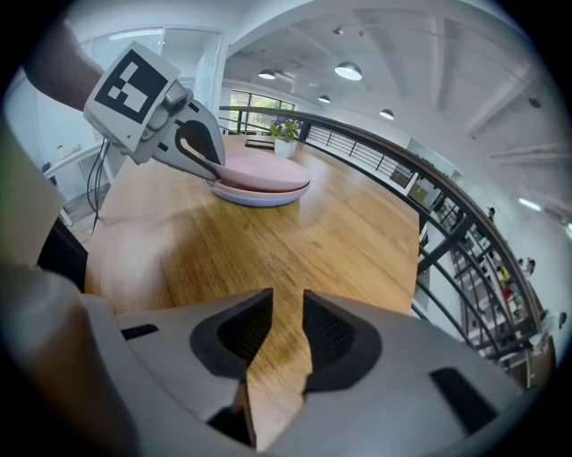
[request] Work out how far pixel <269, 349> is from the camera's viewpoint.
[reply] It's roughly 104 millimetres from the lens.
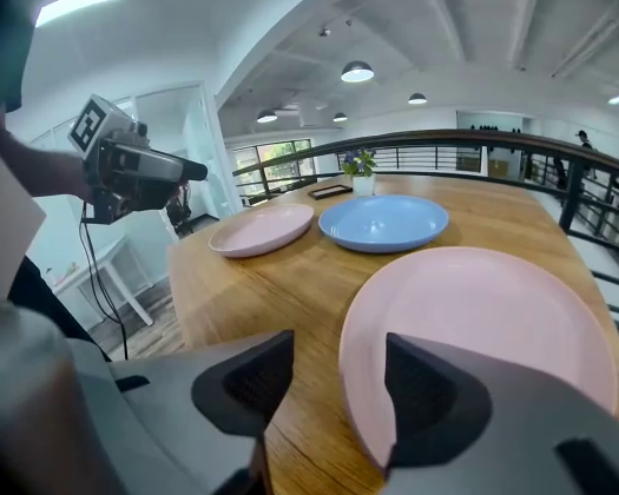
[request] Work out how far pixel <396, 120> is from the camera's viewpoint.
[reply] It's roughly 4417 millimetres from the lens.
